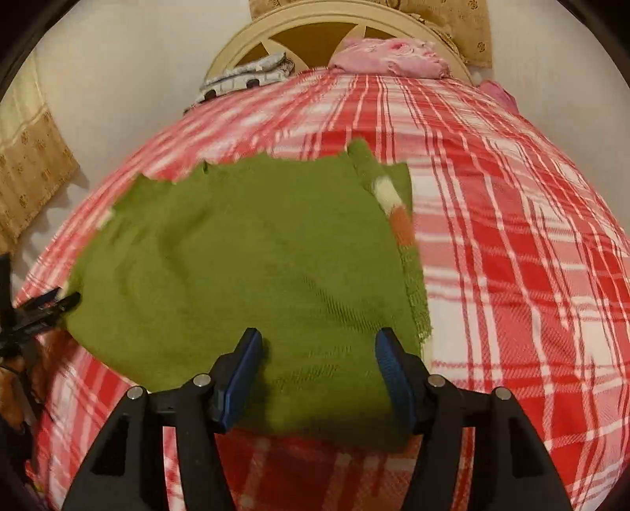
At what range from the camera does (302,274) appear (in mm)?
147

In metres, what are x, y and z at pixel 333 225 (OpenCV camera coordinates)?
(0.012, -0.033, 0.174)

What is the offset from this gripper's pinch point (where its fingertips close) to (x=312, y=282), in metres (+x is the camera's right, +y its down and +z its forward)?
(-0.004, -0.030, 0.012)

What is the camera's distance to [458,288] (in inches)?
5.60

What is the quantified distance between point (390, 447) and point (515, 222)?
21.6 cm

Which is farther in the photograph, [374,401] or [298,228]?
[298,228]

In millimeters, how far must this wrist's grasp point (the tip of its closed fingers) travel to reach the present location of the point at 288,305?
26

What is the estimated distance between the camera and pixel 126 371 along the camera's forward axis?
122mm

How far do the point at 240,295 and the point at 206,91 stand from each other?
1.523 m

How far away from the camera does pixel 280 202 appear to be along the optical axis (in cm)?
21.0

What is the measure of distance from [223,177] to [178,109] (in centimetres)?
198.7

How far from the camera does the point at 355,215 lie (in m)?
0.176

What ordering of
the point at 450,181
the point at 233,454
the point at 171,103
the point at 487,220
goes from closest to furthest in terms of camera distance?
1. the point at 233,454
2. the point at 487,220
3. the point at 450,181
4. the point at 171,103

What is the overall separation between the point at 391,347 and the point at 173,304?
0.140 metres

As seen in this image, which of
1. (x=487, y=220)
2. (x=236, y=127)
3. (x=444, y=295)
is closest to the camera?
(x=444, y=295)

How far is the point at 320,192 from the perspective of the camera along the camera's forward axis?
0.678 feet

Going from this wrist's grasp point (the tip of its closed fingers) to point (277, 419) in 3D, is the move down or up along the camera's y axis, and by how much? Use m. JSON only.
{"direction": "down", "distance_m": 0.036}

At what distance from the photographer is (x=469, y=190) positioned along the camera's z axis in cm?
20.1

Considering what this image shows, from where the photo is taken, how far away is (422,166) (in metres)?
0.235

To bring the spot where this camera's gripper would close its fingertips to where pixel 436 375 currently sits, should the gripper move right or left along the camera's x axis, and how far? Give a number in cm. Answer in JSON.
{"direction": "right", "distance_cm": 4.3}

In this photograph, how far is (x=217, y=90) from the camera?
100.9cm

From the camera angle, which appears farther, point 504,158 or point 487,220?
point 504,158

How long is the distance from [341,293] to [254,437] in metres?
0.092

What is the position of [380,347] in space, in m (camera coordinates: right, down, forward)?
(0.029, 0.036, 0.106)

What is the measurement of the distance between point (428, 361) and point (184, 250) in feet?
0.651

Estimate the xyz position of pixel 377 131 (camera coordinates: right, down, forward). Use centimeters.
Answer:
(8.2, -19.2, 28.4)

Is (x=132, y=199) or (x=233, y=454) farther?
(x=132, y=199)
